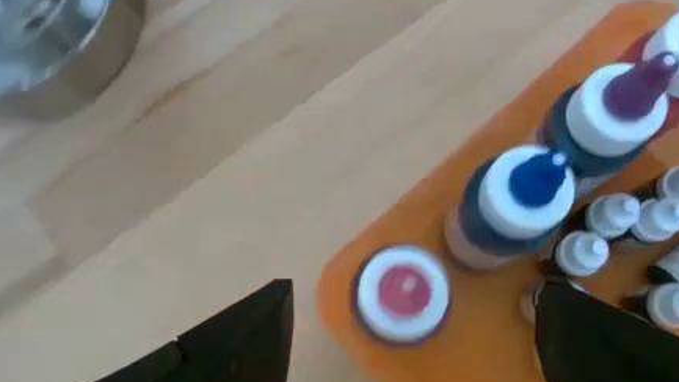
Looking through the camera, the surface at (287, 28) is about 11.4 inches away.
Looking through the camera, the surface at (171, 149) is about 10.8 inches away.
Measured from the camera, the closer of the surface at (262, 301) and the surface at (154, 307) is the surface at (262, 301).
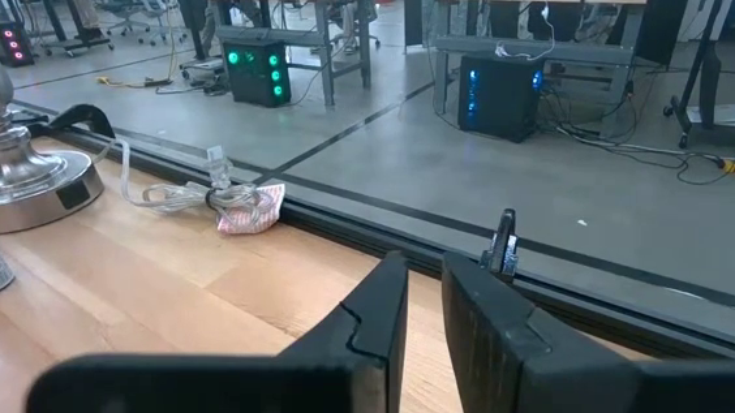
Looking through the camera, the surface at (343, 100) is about 122.7 inches away.
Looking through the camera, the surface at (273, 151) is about 94.3 inches away.
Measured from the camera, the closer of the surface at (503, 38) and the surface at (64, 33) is the surface at (503, 38).
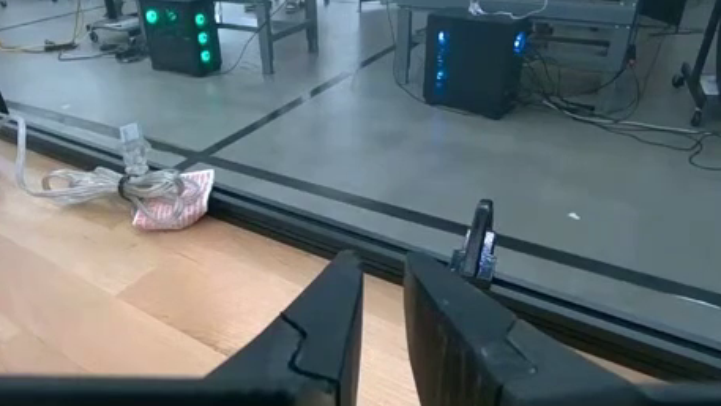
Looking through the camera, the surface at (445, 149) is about 85.3 inches away.
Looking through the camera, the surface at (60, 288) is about 13.2 inches away.
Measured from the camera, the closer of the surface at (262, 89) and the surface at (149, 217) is the surface at (149, 217).
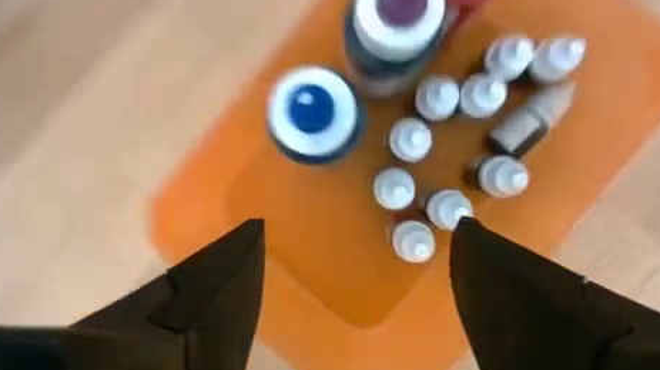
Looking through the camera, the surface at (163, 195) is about 9.6 inches away.
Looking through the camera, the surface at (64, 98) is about 9.5 inches away.
